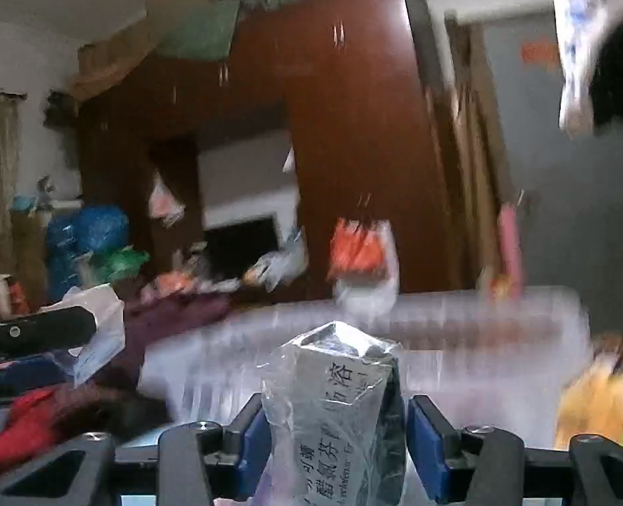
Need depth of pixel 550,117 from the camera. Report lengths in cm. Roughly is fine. 234 centimeters
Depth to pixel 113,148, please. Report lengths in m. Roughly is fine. 3.42 meters
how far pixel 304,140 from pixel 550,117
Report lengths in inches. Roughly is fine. 52 inches
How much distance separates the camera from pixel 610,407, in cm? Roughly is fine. 83 centimeters
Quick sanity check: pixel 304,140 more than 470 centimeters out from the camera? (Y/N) N
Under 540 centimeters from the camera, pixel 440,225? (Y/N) Y
